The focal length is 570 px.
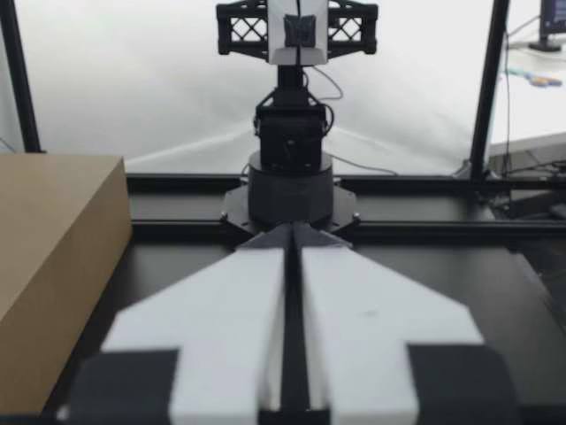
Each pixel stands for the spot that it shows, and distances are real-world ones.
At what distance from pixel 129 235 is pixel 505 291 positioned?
497 mm

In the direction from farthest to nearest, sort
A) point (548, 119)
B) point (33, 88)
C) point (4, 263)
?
point (548, 119) > point (33, 88) > point (4, 263)

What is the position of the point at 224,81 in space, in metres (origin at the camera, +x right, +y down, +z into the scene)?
(-0.139, -0.235, 1.029)

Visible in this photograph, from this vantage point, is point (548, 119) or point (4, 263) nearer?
point (4, 263)

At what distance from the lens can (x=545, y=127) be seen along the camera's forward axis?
1.191m

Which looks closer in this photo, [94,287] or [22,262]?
[22,262]

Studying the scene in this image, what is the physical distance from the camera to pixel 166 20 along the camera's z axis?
0.935 metres

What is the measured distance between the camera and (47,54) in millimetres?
881

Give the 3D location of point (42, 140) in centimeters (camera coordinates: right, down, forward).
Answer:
(-42.9, -11.5, 93.6)

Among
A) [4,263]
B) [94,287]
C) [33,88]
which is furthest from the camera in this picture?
[33,88]

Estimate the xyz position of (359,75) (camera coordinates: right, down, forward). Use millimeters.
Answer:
(105, -239, 1009)

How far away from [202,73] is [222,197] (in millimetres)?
248

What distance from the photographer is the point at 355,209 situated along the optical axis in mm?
818

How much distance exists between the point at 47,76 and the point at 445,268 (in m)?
0.675

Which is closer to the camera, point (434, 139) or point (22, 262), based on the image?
point (22, 262)

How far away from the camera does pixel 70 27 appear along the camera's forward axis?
87.9 centimetres

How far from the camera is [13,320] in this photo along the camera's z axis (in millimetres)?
453

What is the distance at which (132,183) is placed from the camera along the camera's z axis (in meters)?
0.932

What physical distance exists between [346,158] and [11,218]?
24.42 inches

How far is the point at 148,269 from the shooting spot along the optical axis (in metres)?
0.720

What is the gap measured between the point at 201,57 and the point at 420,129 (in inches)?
16.44

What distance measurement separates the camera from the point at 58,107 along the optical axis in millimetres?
923

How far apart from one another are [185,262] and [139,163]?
359 mm
